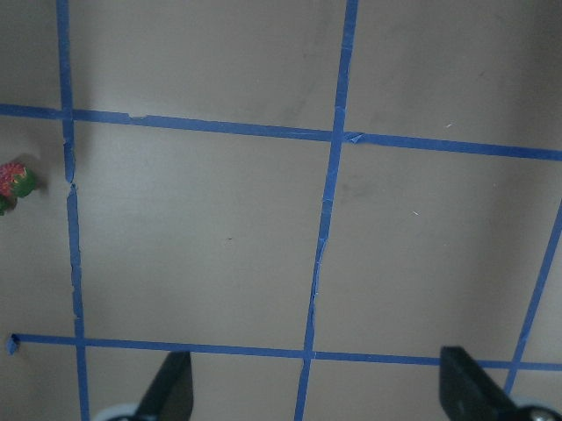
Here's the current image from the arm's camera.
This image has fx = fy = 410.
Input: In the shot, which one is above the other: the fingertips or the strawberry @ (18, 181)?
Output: In the shot, the strawberry @ (18, 181) is above the fingertips.
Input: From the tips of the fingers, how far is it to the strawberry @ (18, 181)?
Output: Close to 320 mm.
